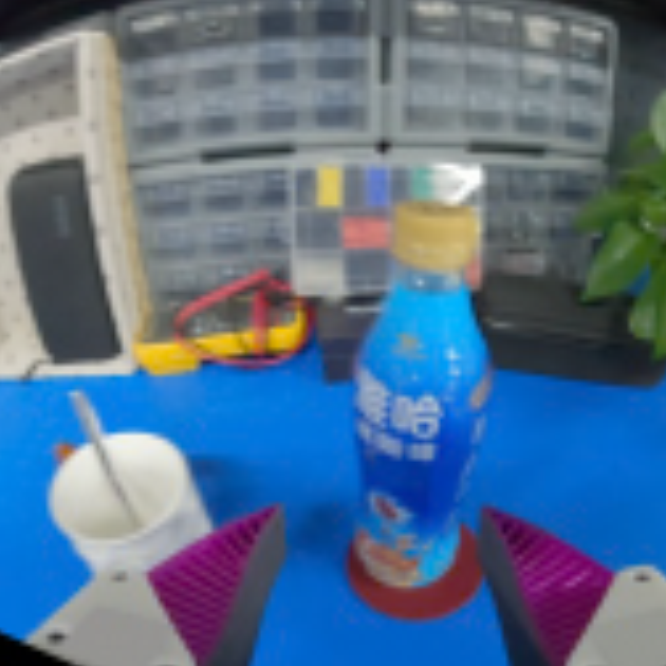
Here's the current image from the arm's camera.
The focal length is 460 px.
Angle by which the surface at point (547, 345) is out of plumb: 7°
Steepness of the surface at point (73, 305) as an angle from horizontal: 89°
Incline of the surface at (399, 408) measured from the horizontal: 83°
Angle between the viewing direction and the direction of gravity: 58°
